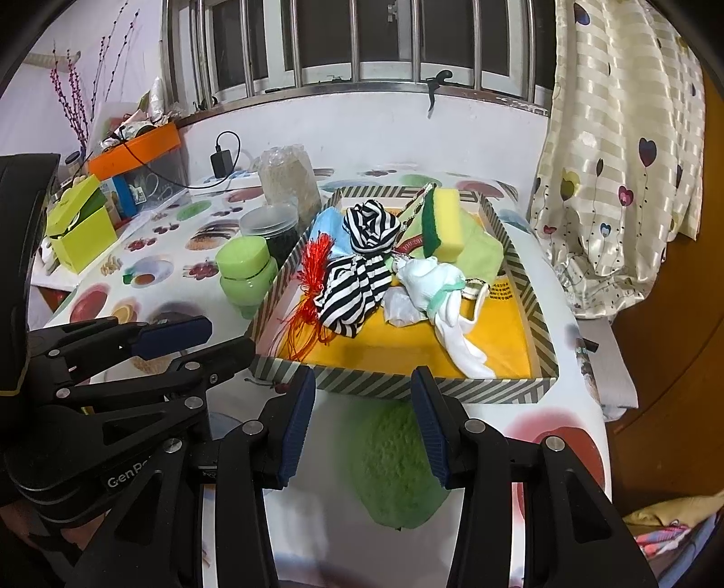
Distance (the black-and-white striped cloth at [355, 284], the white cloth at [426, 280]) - 6.0 cm.
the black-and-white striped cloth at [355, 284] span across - 5.2 cm.
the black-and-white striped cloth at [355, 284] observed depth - 23.0 cm.
